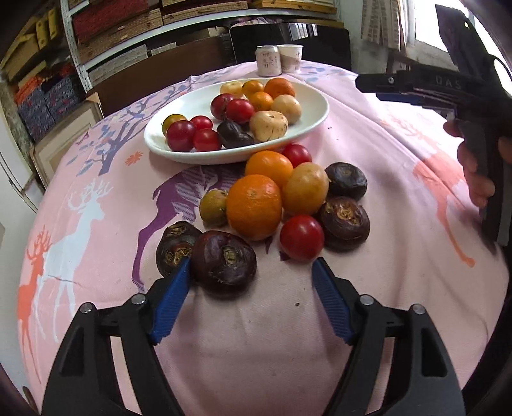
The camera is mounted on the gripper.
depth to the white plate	305 millimetres
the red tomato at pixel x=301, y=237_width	29 millimetres
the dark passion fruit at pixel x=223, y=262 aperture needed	41 millimetres
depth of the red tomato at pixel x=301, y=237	118 millimetres
